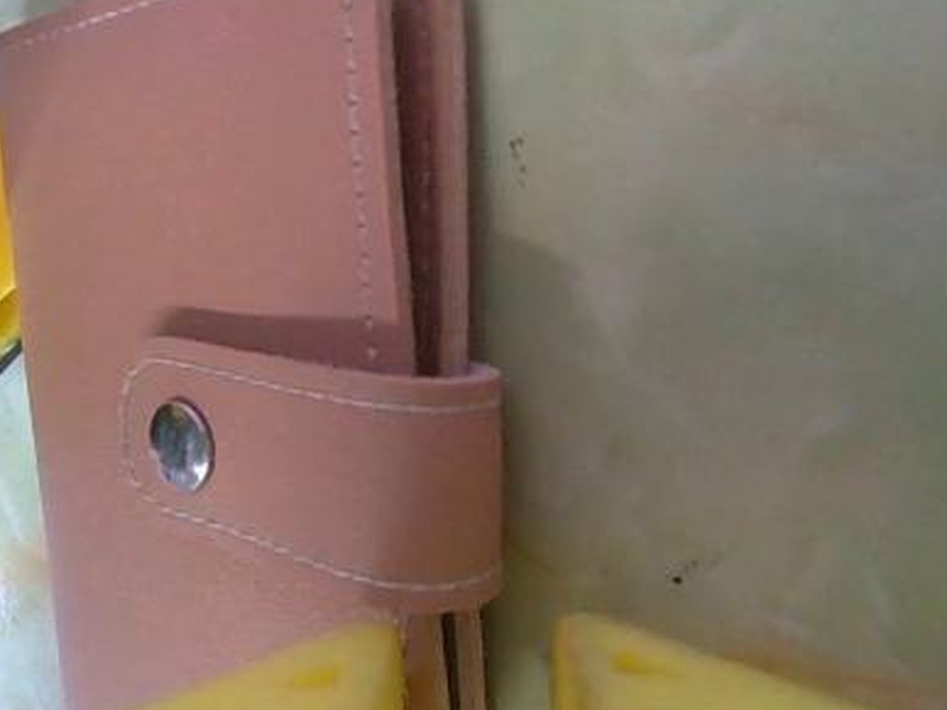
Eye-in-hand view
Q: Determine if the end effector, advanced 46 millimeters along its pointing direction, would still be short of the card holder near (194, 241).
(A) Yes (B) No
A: B
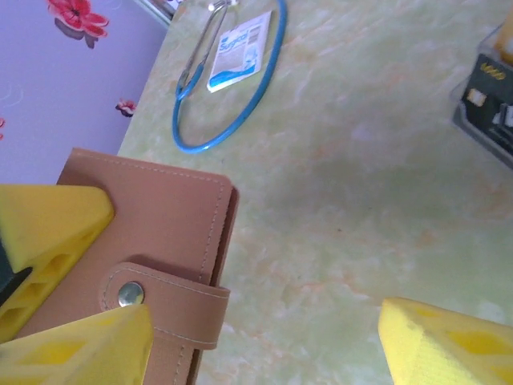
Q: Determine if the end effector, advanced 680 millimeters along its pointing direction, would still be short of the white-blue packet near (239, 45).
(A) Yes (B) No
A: B
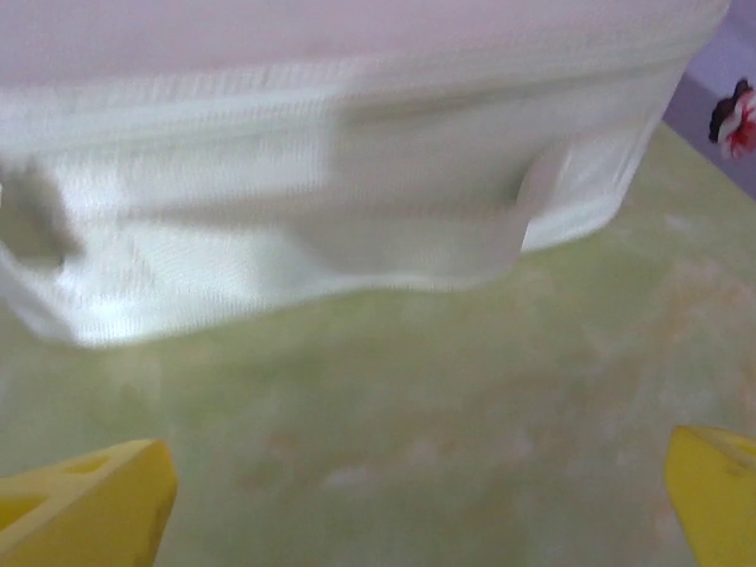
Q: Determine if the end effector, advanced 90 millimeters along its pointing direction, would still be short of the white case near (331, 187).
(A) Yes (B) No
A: B
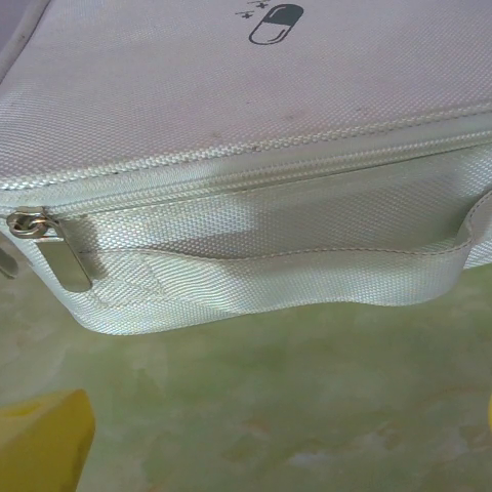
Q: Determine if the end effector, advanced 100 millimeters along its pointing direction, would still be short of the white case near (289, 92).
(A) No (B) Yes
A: A
